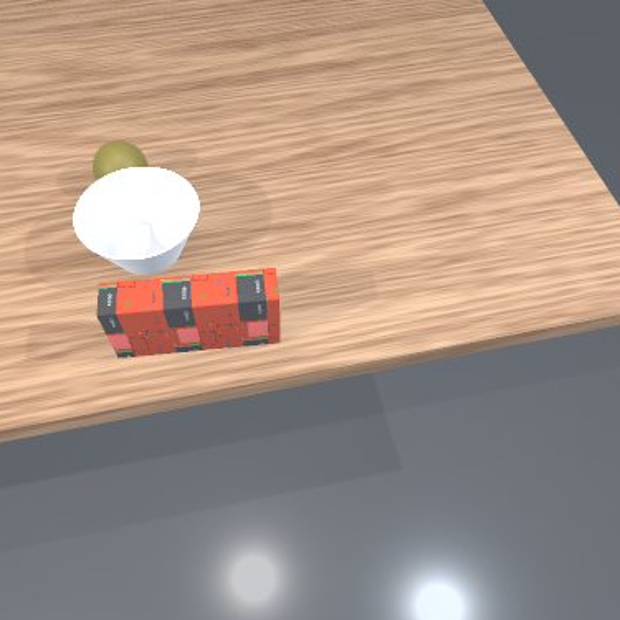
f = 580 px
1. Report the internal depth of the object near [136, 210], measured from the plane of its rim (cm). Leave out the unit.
6.2
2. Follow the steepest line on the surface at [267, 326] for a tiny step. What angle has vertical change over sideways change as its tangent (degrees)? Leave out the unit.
90
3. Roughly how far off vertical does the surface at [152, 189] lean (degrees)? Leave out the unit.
25
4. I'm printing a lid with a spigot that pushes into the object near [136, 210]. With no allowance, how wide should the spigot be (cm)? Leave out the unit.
13.3
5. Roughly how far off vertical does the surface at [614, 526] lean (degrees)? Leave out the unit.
90
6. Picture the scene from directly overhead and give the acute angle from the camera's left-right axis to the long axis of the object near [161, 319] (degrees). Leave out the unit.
7
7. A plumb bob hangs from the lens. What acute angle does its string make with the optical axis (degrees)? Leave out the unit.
34
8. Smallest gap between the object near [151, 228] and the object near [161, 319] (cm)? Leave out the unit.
4.0
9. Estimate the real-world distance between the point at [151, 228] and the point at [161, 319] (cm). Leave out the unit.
18.9
